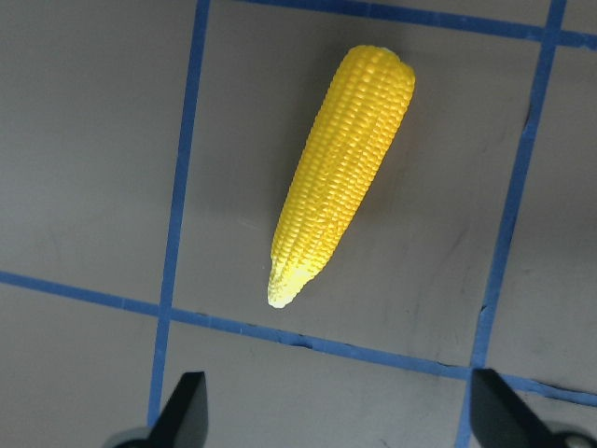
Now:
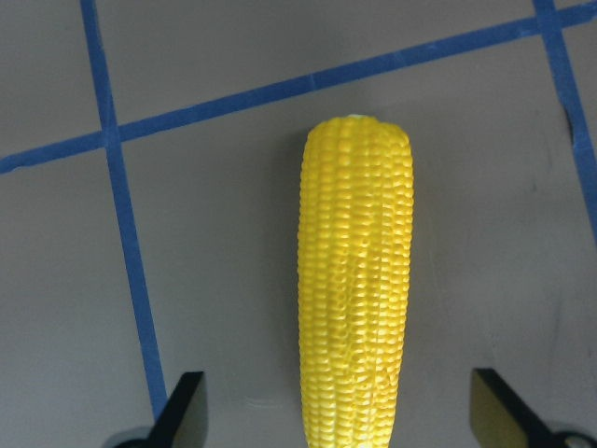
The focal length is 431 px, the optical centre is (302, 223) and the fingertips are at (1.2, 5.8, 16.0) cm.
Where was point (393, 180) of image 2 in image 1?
[391, 104]
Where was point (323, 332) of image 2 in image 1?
[308, 184]
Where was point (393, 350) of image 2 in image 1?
[346, 212]
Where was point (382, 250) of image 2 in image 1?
[366, 147]
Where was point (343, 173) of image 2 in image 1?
[362, 86]
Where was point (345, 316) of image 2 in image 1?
[326, 179]
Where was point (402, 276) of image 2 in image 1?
[371, 170]
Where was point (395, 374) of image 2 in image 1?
[342, 229]
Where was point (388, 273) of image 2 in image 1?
[363, 163]
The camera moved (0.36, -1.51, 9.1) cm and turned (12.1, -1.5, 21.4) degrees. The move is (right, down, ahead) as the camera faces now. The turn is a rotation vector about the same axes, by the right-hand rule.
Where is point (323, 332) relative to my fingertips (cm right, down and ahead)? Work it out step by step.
Match in image 1: (308, 184)
Lens distortion: small
Without the rotation = (308, 184) rotated by (-12.1, 1.5, -21.4) degrees = (321, 272)
Shift in y = 272 − 332 = -60 px
Pixels from centre = 272 − 223 = 49 px
Depth = (focal length × move down − pixels from centre × move ahead) / shift = (431 × (-1.51) − 49 × 9.1) / (-60) = (-650.81 − 445.9) / (-60) = -1096.71 / (-60) = 18.3 cm
Right of the camera = (x − centre x) × depth / focal length = (323 − 302) × 18.3 / 431 = 0.9 cm
Down from the camera = (y − centre y) × depth / focal length = (332 − 223) × 18.3 / 431 = 4.6 cm
From the fingertips = (right, down, depth) − fingertips = (0.9, 4.6, 18.3) − (1.2, 5.8, 16.0) = (-0.3, -1.2, 2.3) cm
If I closed now, would that point be between the fingertips? no
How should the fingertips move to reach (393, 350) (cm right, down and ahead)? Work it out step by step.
Match in image 1: (346, 212)
Lens distortion: small
Without the rotation = (346, 212) rotated by (-12.1, 1.5, -21.4) degrees = (368, 284)
Shift in y = 284 − 350 = -66 px
Pixels from centre = 284 − 223 = 61 px
Depth = (focal length × move down − pixels from centre × move ahead) / shift = (431 × (-1.51) − 61 × 9.1) / (-66) = (-650.81 − 555.1) / (-66) = -1205.91 / (-66) = 18.3 cm
Right of the camera = (x − centre x) × depth / focal length = (393 − 302) × 18.3 / 431 = 3.9 cm
Down from the camera = (y − centre y) × depth / focal length = (350 − 223) × 18.3 / 431 = 5.4 cm
From the fingertips = (right, down, depth) − fingertips = (3.9, 5.4, 18.3) − (1.2, 5.8, 16.0) = (2.7, -0.4, 2.3) cm
If I closed now, would that point be between the fingertips? no
